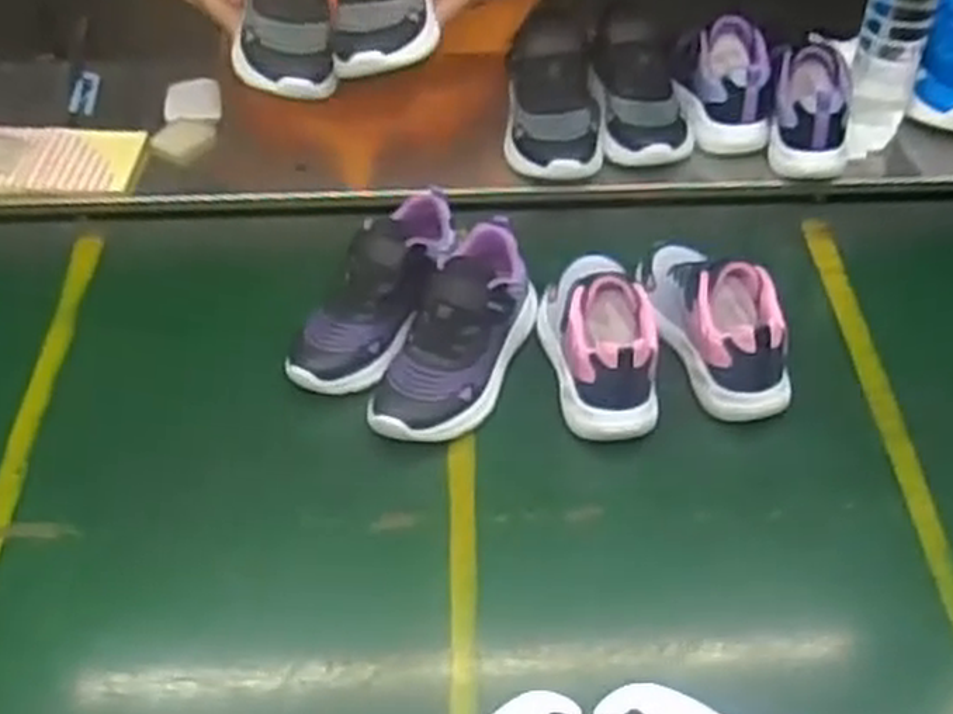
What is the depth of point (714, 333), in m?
0.86
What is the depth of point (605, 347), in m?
0.84
